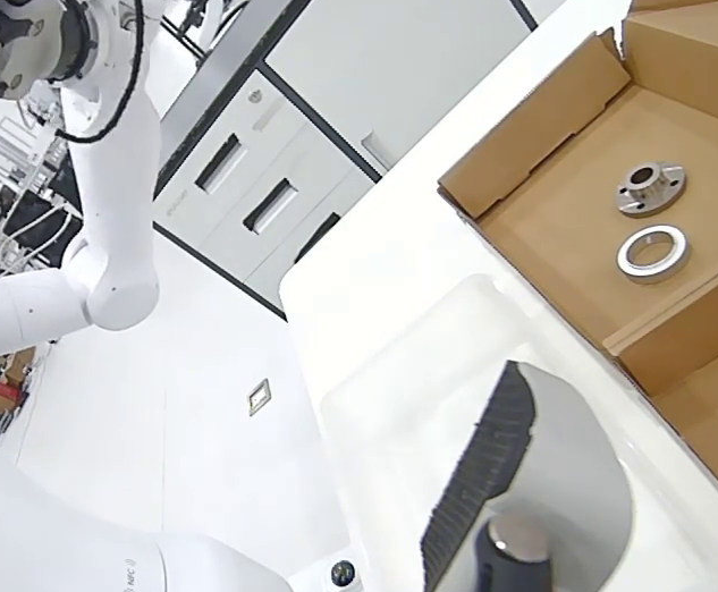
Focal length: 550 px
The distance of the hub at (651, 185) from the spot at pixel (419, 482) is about 34.0 centimetres.
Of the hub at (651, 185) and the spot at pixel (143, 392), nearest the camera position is the hub at (651, 185).
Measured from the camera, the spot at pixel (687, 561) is 37.1 centimetres away.
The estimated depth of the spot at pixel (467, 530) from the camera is 8.3 centimetres.
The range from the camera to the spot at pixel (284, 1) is 93.6 centimetres.
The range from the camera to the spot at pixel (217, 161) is 98.3 centimetres.
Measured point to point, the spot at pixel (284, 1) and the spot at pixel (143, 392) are 286.7 centimetres apart.
